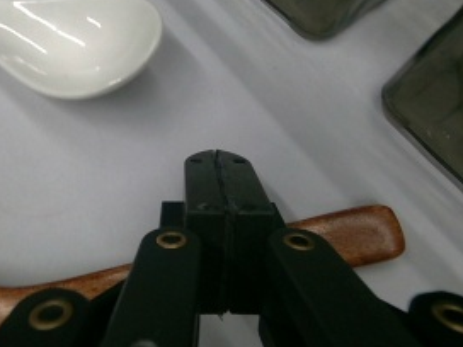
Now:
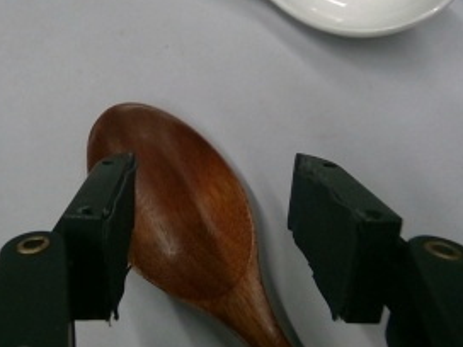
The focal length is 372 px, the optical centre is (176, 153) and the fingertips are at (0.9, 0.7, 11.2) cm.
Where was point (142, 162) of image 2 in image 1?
out of view
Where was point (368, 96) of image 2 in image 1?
[100, 157]
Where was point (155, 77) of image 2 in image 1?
out of view
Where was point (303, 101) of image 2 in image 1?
[30, 173]
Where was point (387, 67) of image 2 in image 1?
[121, 119]
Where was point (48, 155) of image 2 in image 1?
out of view
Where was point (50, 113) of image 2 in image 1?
out of view
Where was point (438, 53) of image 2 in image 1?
[172, 97]
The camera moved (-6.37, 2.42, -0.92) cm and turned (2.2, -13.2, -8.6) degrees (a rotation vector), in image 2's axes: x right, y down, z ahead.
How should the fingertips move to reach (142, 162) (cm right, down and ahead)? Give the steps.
Match in image 1: out of view, so can't triangulate
Depth by eye ≈ 10.3 cm
Right of the camera = (x - centre x) * depth / focal length = (142 - 176) * 10.3 / 372 = -0.9 cm
Down from the camera = (y - centre y) * depth / focal length = (162 - 153) * 10.3 / 372 = 0.2 cm
Offset = (right, down, depth) - fingertips = (-0.9, 0.2, 10.3) - (0.9, 0.7, 11.2) = (-1.8, -0.5, -0.9) cm
Would the fingertips close on that exact spot? yes
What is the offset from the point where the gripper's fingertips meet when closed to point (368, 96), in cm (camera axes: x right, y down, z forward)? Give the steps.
Match in image 1: (100, 157)
Lens distortion: small
Corrected for the turn = (100, 157) rotated by (-2.2, 13.2, 8.6) degrees = (186, 166)
Shift in x = 186 - 368 = -182 px
Pixels from centre = 186 - 176 = 10 px
Depth = (focal length * move right - pixels from centre * move ahead) / shift = (372 * (-6.37) - 10 * (-0.92)) / (-182) = (-2369.64 - (-9.2)) / (-182) = -2360.44 / (-182) = 13.0 cm
Right of the camera = (x - centre x) * depth / focal length = (368 - 176) * 13.0 / 372 = 6.7 cm
Down from the camera = (y - centre y) * depth / focal length = (96 - 153) * 13.0 / 372 = -2.0 cm
Offset = (right, down, depth) - fingertips = (6.7, -2.0, 13.0) - (0.9, 0.7, 11.2) = (5.8, -2.7, 1.8) cm
Would the fingertips close on that exact spot? no
